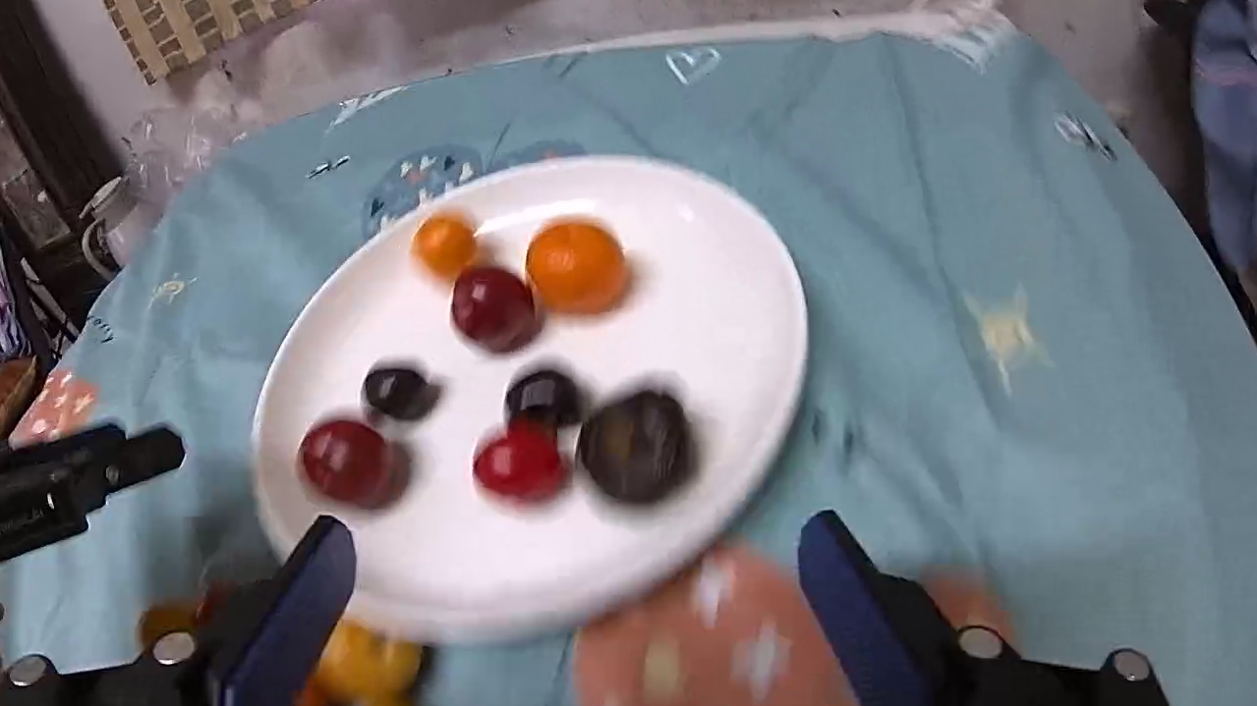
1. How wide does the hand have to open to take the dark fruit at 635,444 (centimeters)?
4.0 centimeters
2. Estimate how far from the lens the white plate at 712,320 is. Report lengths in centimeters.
25.8 centimeters
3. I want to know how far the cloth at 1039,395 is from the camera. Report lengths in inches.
7.3 inches
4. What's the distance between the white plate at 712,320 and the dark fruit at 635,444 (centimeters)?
7.8 centimeters
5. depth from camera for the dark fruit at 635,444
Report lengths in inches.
8.2 inches
